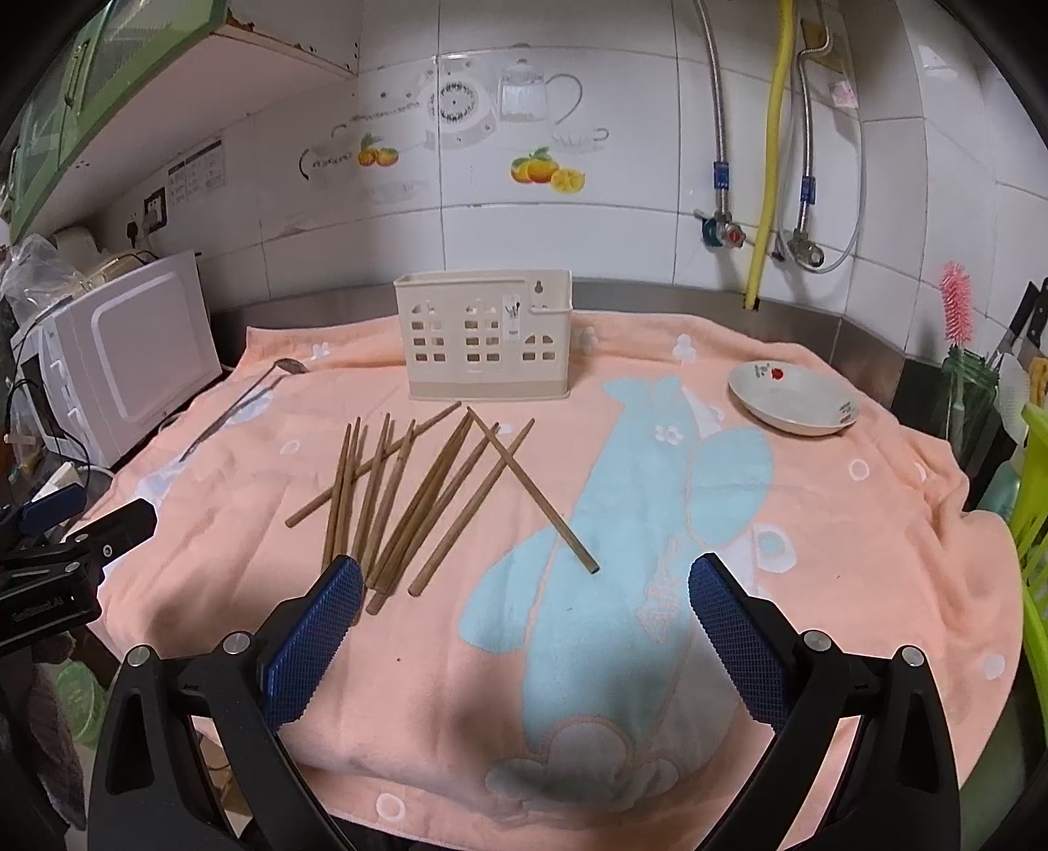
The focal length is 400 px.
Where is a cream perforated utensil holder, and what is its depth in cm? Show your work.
Pixel: (485, 344)
Endpoints: (400, 336), (570, 333)
Apparent size = √((570 − 400)² + (336 − 333)²) = 170 px
Physical size ≈ 19.3 cm
Depth = focal length × physical size ÷ apparent size = 400 × 19.3 ÷ 170 = 45.4 cm
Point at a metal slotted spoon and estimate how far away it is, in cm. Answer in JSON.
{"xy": [291, 366], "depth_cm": 53.0}
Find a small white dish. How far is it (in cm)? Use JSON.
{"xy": [793, 400], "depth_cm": 45.1}
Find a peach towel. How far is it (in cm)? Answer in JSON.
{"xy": [819, 524], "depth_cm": 27.6}
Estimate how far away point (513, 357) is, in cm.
44.1
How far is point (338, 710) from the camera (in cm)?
17.3
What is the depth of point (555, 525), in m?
0.30
